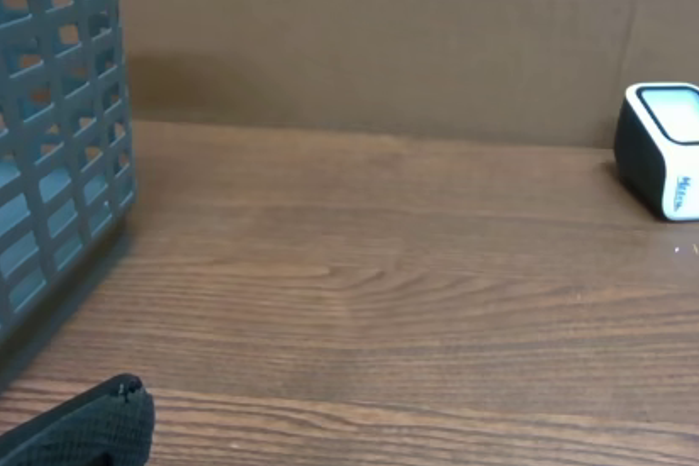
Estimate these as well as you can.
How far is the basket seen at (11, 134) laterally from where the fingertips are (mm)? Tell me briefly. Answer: 198 mm left or so.
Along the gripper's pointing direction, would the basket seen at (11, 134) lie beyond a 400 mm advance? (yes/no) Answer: No.
